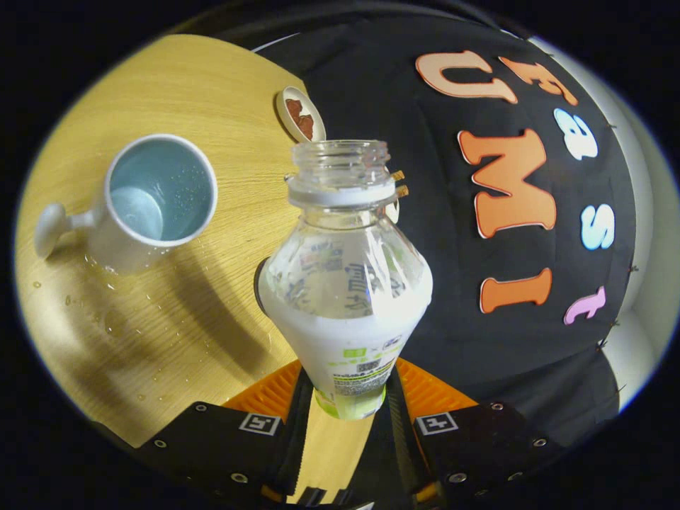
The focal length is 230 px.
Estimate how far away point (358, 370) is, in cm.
8.1
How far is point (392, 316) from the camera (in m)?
0.07
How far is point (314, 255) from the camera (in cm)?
7.0
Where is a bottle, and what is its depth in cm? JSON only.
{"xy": [345, 283], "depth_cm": 6.7}
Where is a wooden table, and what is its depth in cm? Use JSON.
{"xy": [189, 319], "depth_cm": 18.6}
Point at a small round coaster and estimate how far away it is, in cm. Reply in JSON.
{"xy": [300, 112], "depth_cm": 44.4}
